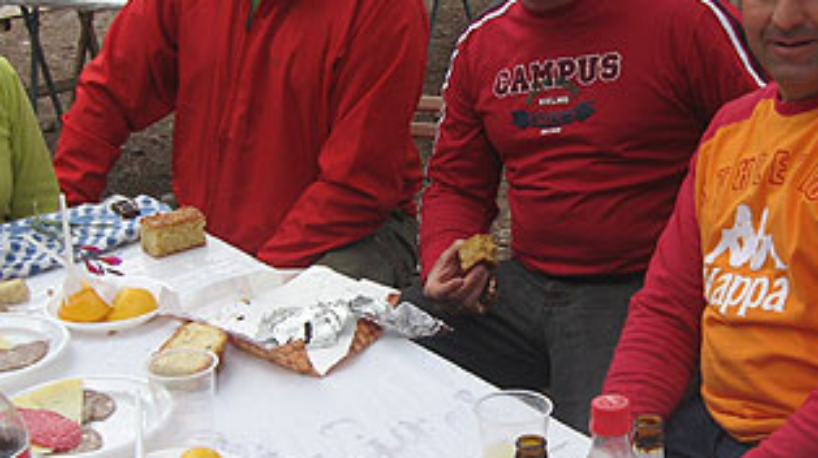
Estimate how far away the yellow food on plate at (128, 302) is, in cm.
289.1
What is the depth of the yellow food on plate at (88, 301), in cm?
287.9
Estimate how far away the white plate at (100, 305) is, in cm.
294.7
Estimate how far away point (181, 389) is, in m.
2.439
